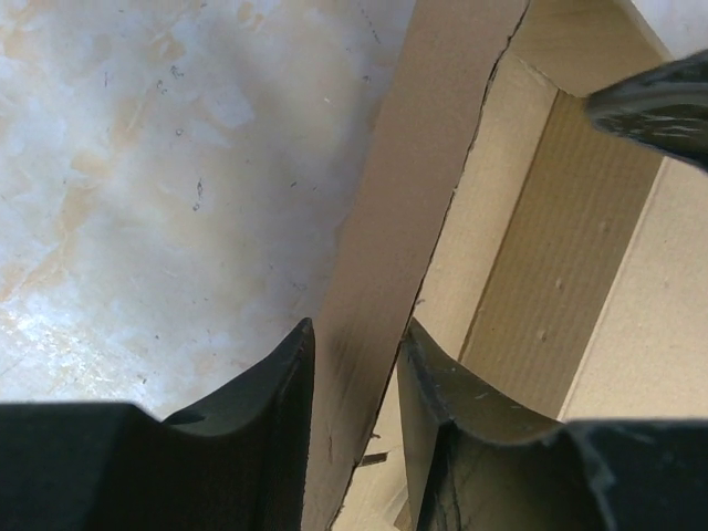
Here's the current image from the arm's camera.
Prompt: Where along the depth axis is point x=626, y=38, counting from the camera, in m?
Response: 0.142 metres.

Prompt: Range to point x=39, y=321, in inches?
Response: 6.5 inches.

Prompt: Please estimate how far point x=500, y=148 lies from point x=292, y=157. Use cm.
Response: 8.4 centimetres.

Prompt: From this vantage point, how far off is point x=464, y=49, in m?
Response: 0.121 metres.

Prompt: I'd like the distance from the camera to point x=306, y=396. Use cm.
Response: 11.5 centimetres.

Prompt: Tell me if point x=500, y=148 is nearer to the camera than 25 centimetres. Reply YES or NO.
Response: YES.

